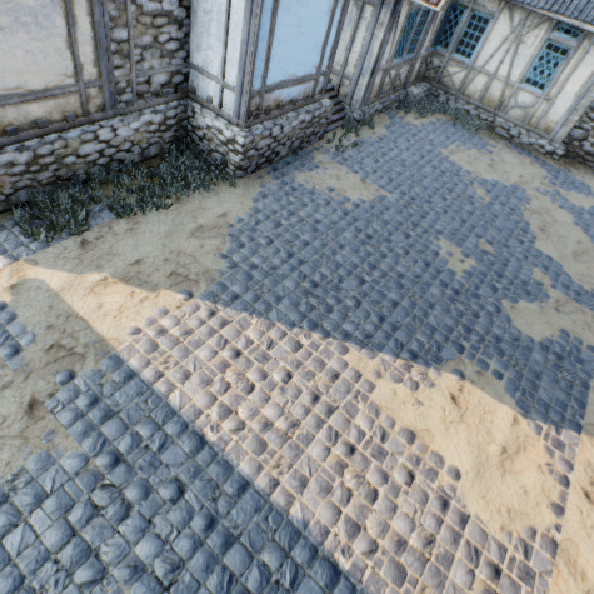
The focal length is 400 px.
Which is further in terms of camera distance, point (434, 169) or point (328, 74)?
point (434, 169)

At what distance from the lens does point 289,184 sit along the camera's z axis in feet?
29.1

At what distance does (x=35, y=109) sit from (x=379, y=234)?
256 inches

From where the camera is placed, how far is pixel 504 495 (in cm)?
532

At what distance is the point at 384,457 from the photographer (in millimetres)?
5280

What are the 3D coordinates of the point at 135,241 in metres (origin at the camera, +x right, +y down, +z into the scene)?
(-2.76, -0.95, 6.72)

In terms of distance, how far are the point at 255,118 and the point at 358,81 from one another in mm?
4511

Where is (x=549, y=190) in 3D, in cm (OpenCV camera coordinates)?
(718, -305, 1154)

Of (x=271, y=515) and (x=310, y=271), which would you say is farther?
(x=310, y=271)

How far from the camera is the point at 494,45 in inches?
494

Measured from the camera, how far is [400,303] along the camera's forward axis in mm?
7194

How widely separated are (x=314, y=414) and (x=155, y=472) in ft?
6.81

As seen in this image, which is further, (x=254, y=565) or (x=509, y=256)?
(x=509, y=256)

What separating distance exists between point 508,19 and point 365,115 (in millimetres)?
5313

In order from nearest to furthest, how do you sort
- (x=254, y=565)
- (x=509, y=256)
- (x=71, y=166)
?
(x=254, y=565)
(x=71, y=166)
(x=509, y=256)

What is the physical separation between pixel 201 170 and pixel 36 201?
3.11m

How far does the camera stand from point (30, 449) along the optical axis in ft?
14.4

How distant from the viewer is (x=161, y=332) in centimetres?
571

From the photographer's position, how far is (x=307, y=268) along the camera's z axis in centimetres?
724

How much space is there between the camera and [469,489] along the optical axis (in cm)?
526

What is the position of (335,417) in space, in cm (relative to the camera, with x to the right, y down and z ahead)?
(51, 161, 548)

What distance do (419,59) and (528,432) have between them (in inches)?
468

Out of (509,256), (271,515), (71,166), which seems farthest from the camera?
(509,256)
